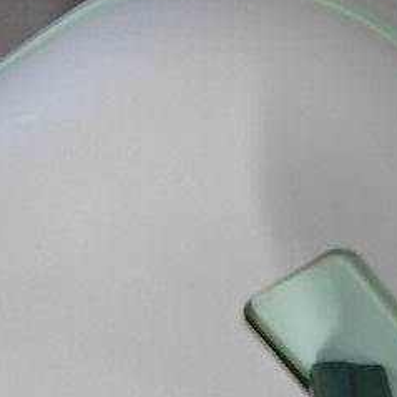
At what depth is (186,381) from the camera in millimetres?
157

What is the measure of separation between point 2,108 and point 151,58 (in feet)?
0.105

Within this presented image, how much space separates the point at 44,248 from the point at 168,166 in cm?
2.9

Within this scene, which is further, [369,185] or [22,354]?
[22,354]

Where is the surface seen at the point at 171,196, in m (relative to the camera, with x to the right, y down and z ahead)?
(-0.005, 0.000, 0.141)

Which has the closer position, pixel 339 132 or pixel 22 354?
pixel 339 132

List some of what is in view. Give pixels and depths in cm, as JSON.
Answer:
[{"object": "green button", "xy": [328, 316], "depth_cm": 14.5}]

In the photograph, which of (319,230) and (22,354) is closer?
(319,230)

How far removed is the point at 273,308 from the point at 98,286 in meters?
0.033

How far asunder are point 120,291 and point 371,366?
0.168ft

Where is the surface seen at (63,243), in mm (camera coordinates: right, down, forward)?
(-25, 8, 148)

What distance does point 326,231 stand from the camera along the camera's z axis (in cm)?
13.9

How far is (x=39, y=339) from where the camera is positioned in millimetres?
158

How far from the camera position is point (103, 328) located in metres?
0.154

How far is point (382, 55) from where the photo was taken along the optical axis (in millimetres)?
142

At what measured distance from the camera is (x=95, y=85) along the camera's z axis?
0.142 metres

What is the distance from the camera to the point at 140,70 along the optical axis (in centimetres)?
14.0

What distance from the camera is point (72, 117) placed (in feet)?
0.470
